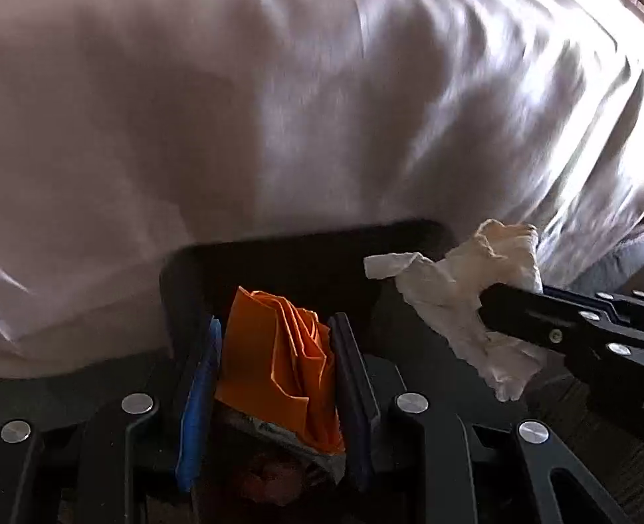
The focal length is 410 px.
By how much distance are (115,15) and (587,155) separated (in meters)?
0.280

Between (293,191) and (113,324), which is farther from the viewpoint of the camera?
(113,324)

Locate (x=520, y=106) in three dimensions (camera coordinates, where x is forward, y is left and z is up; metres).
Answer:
(0.172, -0.098, 0.072)

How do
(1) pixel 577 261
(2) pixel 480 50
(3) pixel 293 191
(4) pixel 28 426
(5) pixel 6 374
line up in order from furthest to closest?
(1) pixel 577 261, (5) pixel 6 374, (3) pixel 293 191, (2) pixel 480 50, (4) pixel 28 426

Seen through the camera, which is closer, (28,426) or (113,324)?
(28,426)

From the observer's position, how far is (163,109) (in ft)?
0.408

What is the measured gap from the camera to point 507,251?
0.148 metres

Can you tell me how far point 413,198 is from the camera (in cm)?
23.3

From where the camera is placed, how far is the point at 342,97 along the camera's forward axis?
145 mm

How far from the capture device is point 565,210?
0.281 m

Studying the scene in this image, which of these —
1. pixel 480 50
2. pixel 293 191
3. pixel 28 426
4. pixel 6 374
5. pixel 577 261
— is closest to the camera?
pixel 28 426

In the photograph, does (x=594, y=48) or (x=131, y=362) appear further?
(x=131, y=362)

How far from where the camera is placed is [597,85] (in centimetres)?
17.5

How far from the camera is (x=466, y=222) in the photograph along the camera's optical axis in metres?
0.262

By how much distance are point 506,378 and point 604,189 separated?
0.221 metres

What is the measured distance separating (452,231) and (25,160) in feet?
0.811

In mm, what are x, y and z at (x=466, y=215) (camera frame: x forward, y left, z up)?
(256, -95, 29)

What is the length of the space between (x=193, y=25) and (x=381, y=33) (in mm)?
63

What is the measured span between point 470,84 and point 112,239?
0.177 meters

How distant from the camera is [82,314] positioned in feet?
0.699

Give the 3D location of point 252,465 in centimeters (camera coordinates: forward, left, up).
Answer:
(33.2, 5.7, -18.4)

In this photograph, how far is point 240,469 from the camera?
328 millimetres

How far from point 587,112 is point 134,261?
0.886 ft
